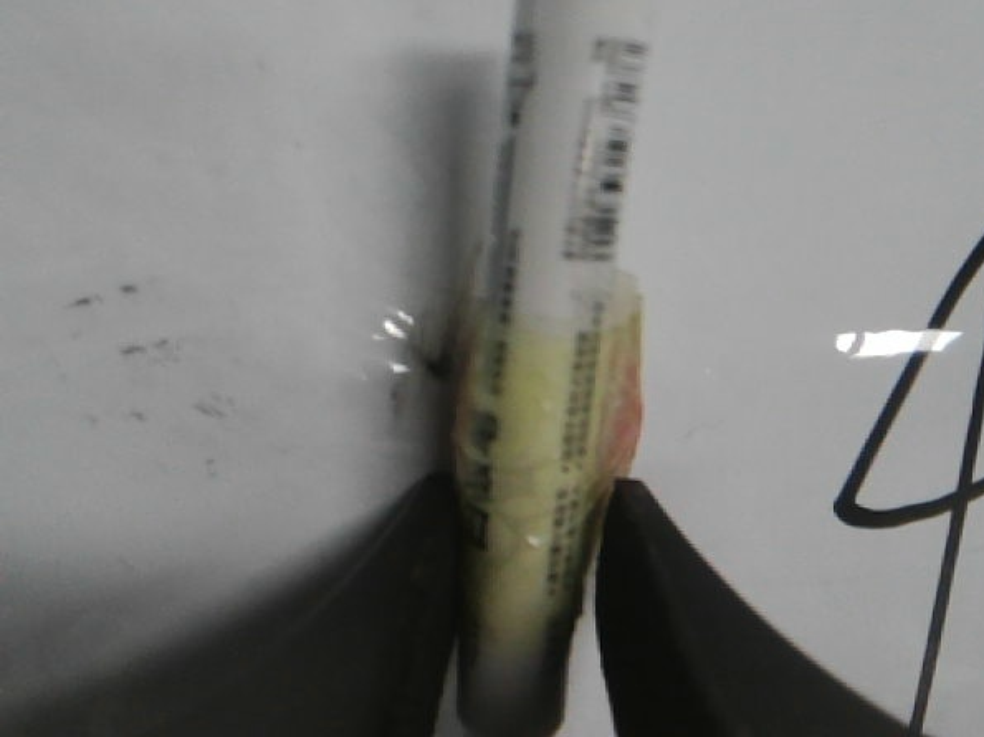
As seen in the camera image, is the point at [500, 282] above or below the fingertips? In the camera image, the point at [500, 282] is above the fingertips.
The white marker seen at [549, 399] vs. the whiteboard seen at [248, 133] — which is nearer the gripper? Looks like the white marker.
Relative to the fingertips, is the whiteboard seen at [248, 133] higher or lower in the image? The whiteboard seen at [248, 133] is higher in the image.
